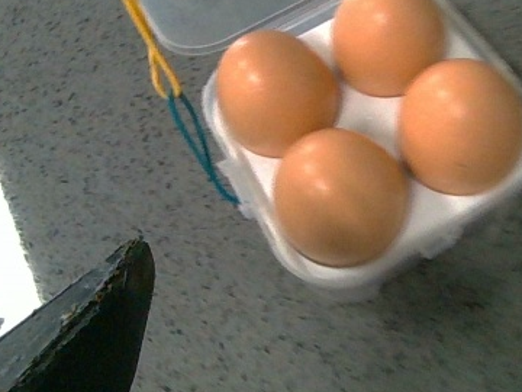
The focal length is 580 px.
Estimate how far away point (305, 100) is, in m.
0.192
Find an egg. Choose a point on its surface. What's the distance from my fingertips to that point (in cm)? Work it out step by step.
Where the fingertips would meet: pixel (374, 257), depth ≈ 10.0 cm
Egg: pixel (338, 185), depth ≈ 16.7 cm
Forward = object depth - fingertip depth = 16.7 - 10.0 = 6.7 cm
Right of the fingertips ≈ -0.5 cm
Down from the fingertips ≈ -0.6 cm
Distance = sqrt(forward^2 + right^2 + down^2) = sqrt(6.7^2 + (-0.5)^2 + (-0.6)^2) = 6.7 cm
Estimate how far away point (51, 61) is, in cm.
28.3
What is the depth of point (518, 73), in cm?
24.1
